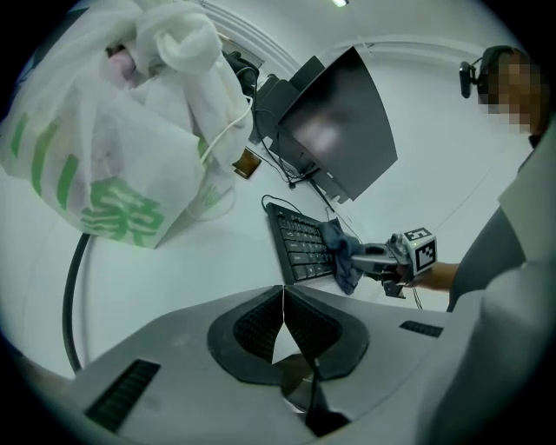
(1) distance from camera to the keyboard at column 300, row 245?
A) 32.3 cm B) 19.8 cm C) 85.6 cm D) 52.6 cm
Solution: B) 19.8 cm
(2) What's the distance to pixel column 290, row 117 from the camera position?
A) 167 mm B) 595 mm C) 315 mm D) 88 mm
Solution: C) 315 mm
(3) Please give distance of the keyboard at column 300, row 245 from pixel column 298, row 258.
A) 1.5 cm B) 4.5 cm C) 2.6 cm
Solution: C) 2.6 cm
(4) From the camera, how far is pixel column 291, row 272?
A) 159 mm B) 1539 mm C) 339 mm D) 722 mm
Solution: A) 159 mm
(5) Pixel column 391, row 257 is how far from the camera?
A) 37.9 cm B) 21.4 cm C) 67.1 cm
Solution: B) 21.4 cm
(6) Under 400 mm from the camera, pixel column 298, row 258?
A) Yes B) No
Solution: A) Yes
